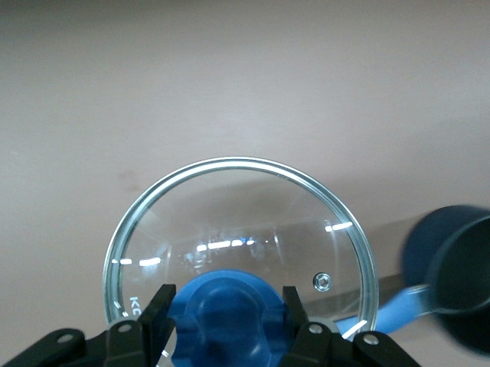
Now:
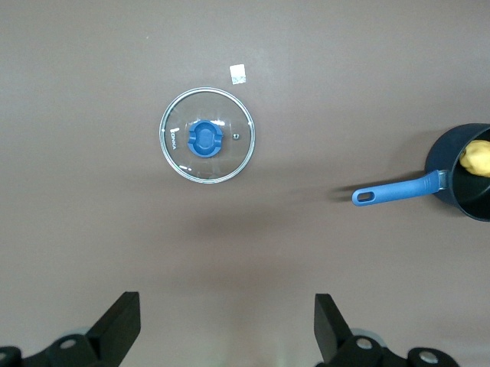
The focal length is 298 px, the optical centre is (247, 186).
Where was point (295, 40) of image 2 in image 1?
[197, 136]
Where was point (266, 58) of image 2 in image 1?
[165, 162]
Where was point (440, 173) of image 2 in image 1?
[417, 295]
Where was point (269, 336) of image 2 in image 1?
out of view
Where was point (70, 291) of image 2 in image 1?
out of view
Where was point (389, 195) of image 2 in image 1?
hidden
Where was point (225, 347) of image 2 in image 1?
out of view
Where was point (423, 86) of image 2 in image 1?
[376, 169]
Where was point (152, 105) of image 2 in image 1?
[36, 234]
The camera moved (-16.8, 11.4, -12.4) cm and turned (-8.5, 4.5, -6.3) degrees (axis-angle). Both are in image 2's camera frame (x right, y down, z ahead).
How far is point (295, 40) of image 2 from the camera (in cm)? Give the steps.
In image 1: (197, 136)
Lens distortion: small
Without the rotation = (197, 136) rotated by (8.5, -4.5, 6.3) degrees = (179, 81)
Parallax in x = 179 - 295 = -116 px
Pixels from centre = 179 - 247 = -68 px
Depth = (focal length · move right - pixels from centre · move ahead) / parallax = (298 · (-16.8) - (-68) · (-12.4)) / (-116) = (-5006.4 - 843.2) / (-116) = -5849.6 / (-116) = 50.4 cm
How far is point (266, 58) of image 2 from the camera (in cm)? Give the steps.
In image 1: (165, 162)
Lens distortion: small
Without the rotation = (165, 162) rotated by (8.5, -4.5, 6.3) degrees = (143, 105)
Parallax in x = 143 - 266 = -123 px
Pixels from centre = 143 - 247 = -104 px
Depth = (focal length · move right - pixels from centre · move ahead) / parallax = (298 · (-16.8) - (-104) · (-12.4)) / (-123) = (-5006.4 - 1289.6) / (-123) = -6296 / (-123) = 51.2 cm
